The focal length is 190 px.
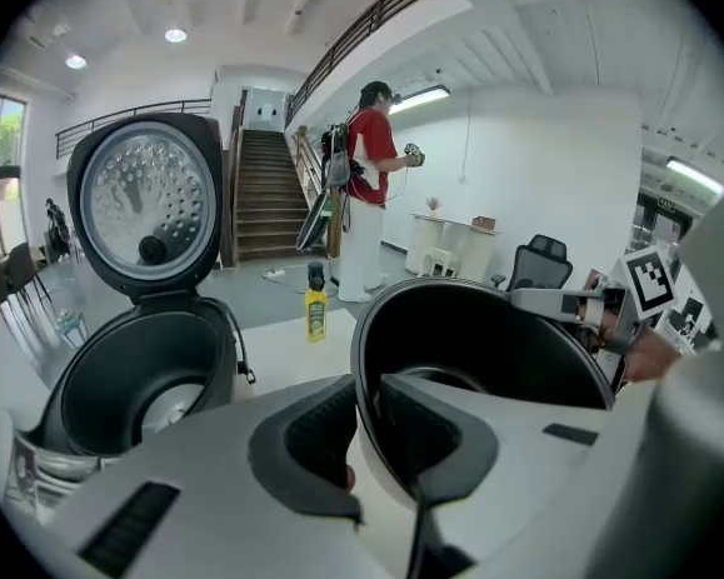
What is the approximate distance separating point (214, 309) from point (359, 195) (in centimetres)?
107.8

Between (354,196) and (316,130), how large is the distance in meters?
3.778

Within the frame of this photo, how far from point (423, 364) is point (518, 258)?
180.9cm

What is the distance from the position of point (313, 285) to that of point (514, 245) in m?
2.226

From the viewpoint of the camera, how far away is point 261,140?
11.484 ft

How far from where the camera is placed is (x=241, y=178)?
2.704 meters

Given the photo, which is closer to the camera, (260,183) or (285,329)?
(285,329)

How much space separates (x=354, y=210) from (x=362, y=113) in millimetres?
615

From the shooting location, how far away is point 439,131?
2.060 m

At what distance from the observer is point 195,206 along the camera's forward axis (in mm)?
209

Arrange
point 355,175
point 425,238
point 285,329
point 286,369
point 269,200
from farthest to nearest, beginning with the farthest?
point 269,200 > point 425,238 > point 355,175 > point 285,329 > point 286,369

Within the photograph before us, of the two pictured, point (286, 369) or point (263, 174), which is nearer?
point (286, 369)

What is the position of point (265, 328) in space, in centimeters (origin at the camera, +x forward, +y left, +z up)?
(49.7, 27.1, -11.0)

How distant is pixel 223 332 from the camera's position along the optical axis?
0.212 m

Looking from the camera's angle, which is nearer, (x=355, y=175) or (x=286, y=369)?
(x=286, y=369)

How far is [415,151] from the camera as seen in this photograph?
1.075m

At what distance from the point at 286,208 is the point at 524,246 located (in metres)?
3.138

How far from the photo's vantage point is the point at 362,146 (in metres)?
0.935

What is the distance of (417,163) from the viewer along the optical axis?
111.1 centimetres

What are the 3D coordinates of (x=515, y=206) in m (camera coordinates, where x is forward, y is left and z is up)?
(1.576, -1.644, 0.876)

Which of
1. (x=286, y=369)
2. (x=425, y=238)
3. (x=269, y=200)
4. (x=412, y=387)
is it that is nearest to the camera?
(x=412, y=387)

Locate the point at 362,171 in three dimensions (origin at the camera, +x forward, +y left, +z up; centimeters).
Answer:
(101.1, 0.2, 70.1)

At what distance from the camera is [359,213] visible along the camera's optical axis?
1180 mm
